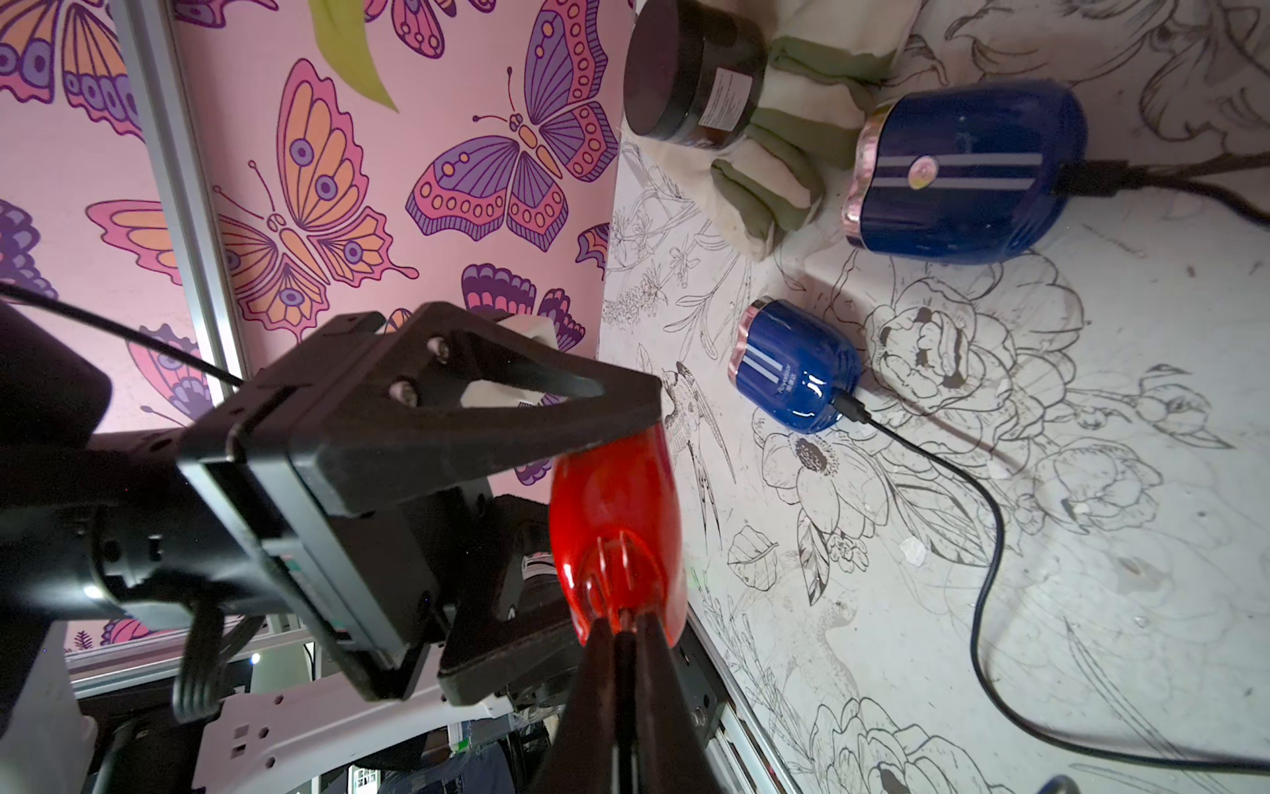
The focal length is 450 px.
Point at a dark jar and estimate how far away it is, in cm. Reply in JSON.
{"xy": [698, 51], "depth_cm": 24.1}
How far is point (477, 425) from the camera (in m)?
0.098
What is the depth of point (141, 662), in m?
0.567
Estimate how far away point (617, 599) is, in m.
0.098
